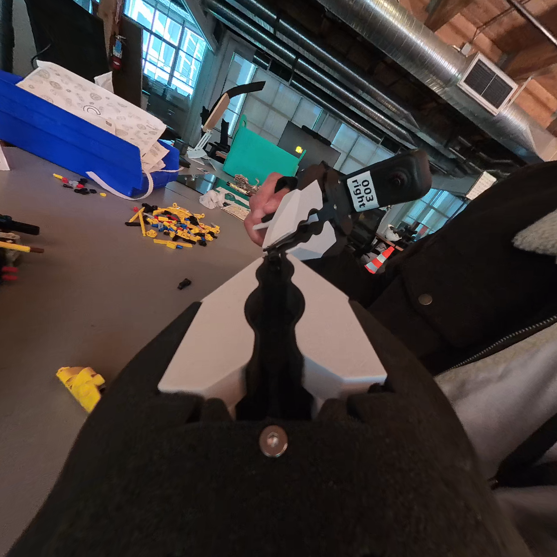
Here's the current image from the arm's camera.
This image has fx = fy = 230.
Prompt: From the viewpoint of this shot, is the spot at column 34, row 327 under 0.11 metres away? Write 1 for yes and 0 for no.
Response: 0

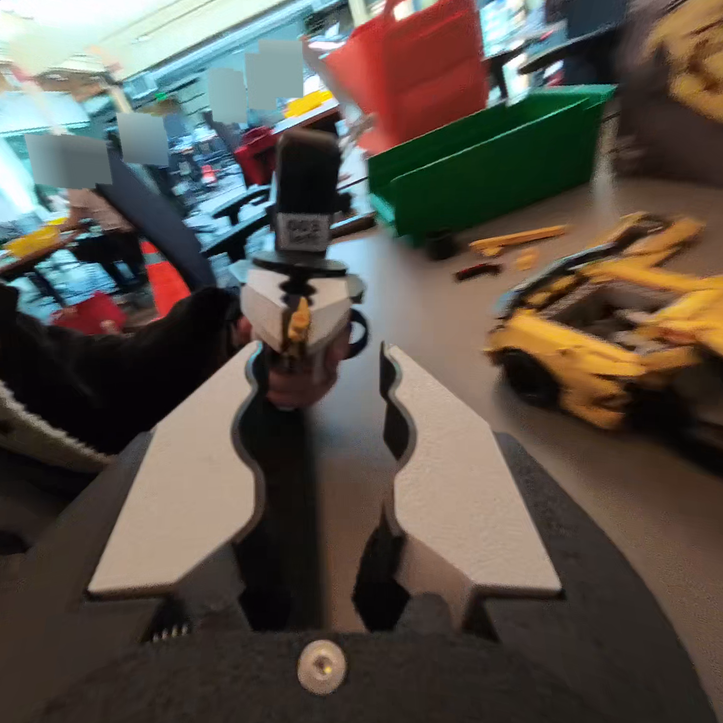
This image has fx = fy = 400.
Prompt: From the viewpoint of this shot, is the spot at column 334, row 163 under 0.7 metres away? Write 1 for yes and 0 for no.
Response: 1

